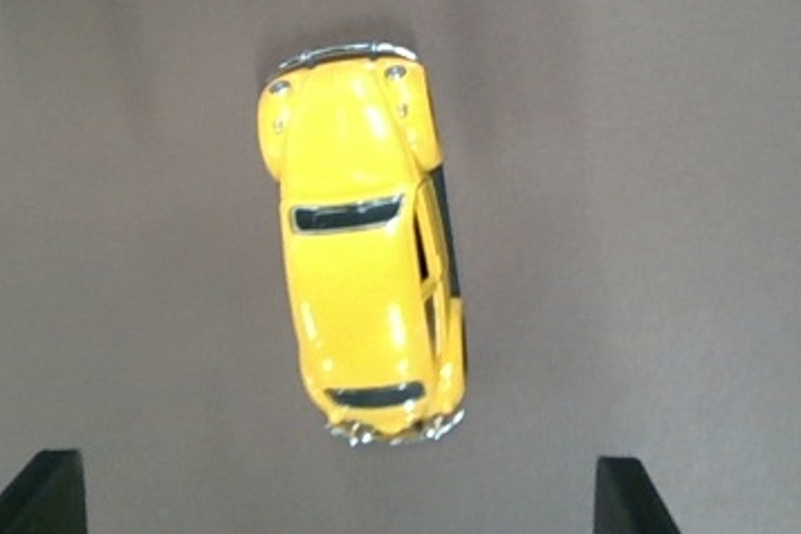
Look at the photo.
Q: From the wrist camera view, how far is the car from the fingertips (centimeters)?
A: Approx. 8.1 cm.
